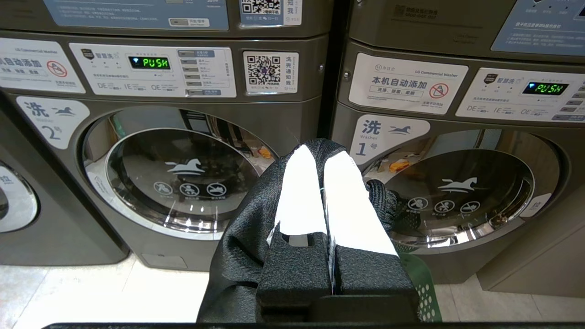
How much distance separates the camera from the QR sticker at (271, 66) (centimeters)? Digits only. 55.4
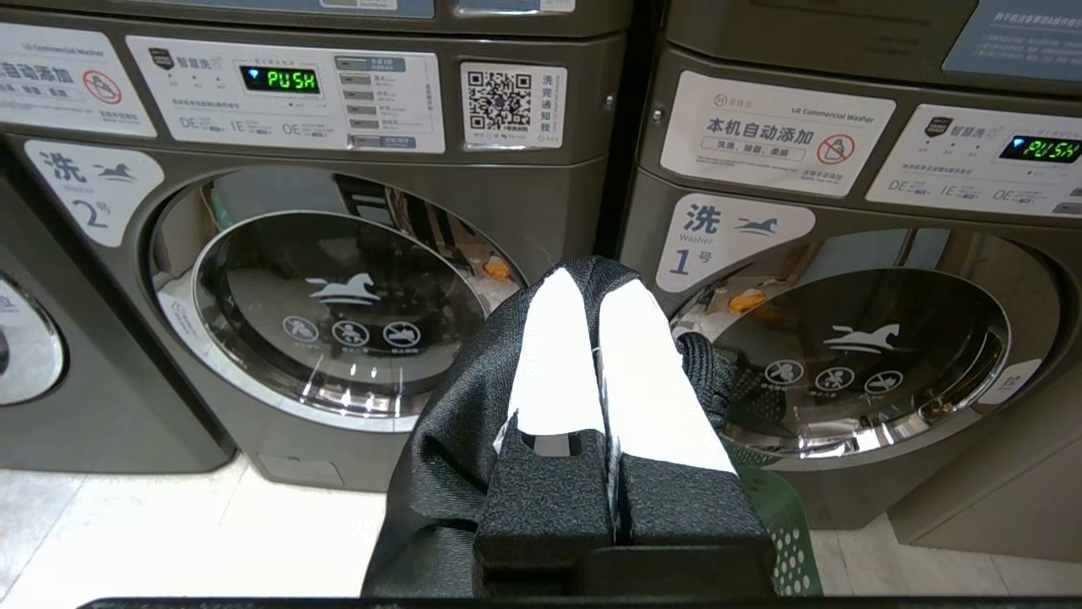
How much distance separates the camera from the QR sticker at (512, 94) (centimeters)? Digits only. 53.2
